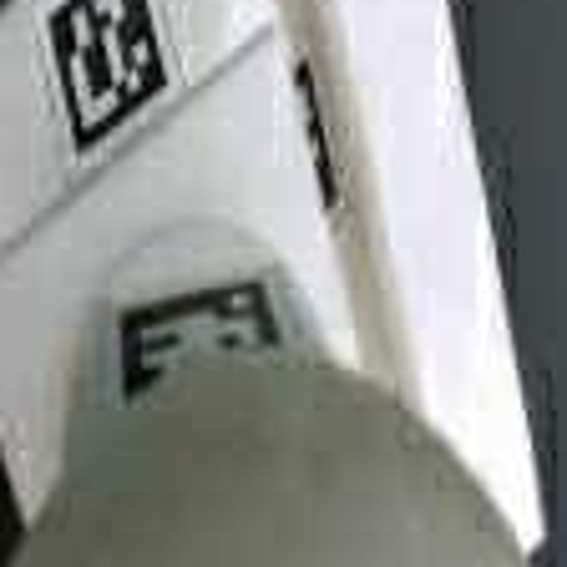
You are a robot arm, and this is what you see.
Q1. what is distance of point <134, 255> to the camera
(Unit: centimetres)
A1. About 11.7 centimetres from the camera.

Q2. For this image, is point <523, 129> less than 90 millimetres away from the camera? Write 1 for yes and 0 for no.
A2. 0

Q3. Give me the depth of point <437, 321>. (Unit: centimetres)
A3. I'd estimate 17.2 centimetres.

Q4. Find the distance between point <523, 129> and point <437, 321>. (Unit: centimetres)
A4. Just about 4.8 centimetres.

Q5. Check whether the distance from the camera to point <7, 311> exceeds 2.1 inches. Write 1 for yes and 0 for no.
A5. 1

